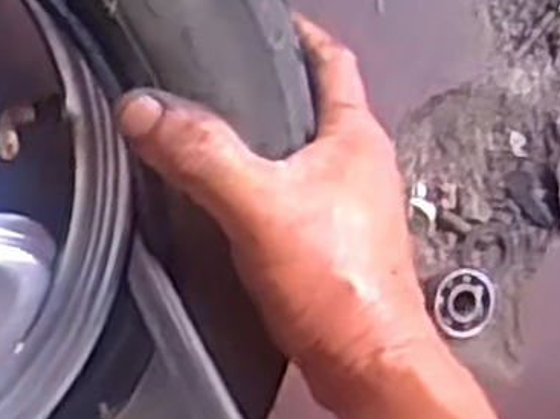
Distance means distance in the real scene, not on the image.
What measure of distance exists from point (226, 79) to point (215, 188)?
0.04 metres

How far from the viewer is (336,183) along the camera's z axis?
1.205ft

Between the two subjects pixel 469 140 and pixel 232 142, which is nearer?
pixel 232 142

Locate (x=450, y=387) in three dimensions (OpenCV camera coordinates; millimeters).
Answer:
(51, 54, 346)

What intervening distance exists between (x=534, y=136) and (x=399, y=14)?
0.09 metres

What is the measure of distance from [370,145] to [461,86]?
16.1 cm

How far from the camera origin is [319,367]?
0.36m

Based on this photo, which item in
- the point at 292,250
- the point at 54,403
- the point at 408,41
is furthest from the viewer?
the point at 408,41

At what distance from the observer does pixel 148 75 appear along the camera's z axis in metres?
0.37

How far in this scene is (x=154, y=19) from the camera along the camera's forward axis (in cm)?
36.2

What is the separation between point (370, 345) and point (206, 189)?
7.1cm

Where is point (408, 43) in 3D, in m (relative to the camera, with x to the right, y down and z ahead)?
(0.059, -0.077, 0.518)

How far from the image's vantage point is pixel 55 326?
405 mm

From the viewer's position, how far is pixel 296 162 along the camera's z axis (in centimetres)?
37.1

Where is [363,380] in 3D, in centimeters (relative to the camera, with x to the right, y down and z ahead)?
(2.6, 5.3, 35.0)

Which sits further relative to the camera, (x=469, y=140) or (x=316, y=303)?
(x=469, y=140)

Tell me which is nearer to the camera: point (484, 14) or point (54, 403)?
point (54, 403)

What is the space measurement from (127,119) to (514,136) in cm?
24.8

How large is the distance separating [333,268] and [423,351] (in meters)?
0.04

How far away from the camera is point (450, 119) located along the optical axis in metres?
0.54

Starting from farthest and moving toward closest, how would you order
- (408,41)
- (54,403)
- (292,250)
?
(408,41) > (54,403) > (292,250)

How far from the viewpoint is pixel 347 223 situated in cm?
36.5

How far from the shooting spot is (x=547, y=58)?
0.55 m
